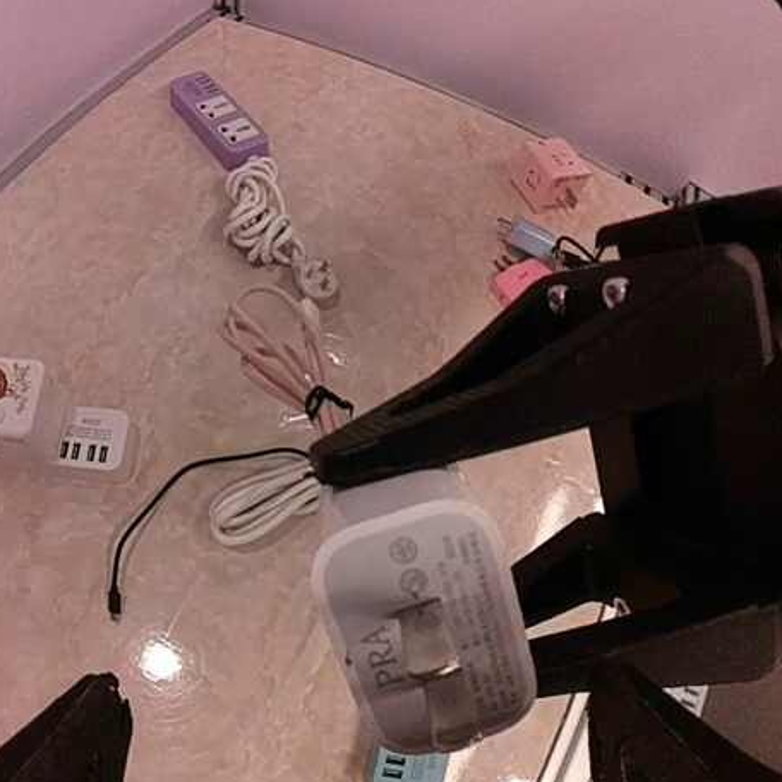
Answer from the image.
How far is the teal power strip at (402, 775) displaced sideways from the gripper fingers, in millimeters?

35 millimeters right

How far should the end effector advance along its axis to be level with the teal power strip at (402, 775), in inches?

5.7 inches

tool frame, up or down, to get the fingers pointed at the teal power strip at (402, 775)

down

